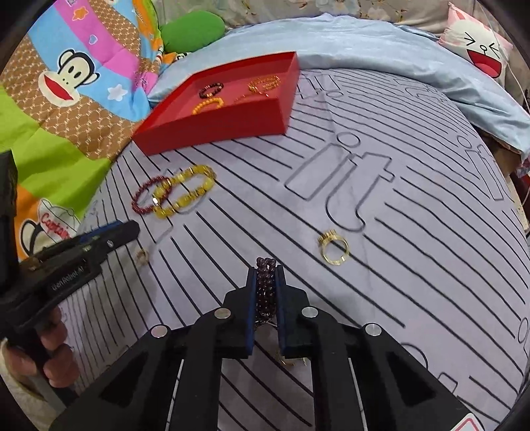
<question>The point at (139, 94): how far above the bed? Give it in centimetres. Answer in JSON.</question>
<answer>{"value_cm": 6}</answer>
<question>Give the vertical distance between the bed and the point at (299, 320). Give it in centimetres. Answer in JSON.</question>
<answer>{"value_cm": 6}</answer>
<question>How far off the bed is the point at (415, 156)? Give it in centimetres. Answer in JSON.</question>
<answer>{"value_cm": 0}</answer>
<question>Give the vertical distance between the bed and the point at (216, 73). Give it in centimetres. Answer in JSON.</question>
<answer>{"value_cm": 3}</answer>
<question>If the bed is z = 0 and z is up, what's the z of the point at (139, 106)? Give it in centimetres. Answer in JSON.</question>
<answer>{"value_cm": 3}</answer>
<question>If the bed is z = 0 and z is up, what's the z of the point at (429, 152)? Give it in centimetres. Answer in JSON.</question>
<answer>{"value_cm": 0}</answer>
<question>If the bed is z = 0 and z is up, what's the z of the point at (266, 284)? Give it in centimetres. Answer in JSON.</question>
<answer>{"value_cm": 3}</answer>
